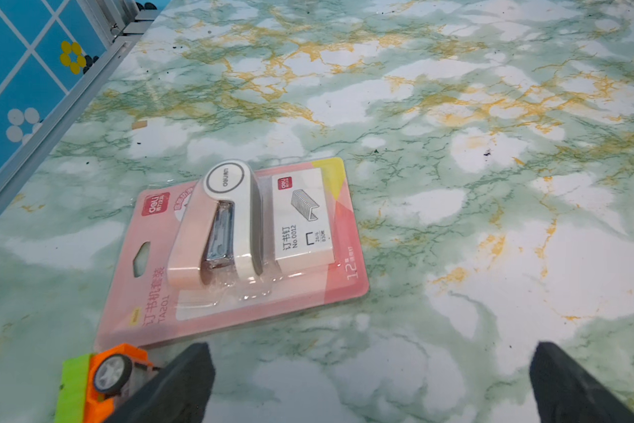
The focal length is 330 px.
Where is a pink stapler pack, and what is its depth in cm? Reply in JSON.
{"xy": [242, 246], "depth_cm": 17.4}
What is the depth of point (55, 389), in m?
0.157
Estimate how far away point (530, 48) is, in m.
0.343
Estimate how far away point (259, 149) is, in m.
0.253
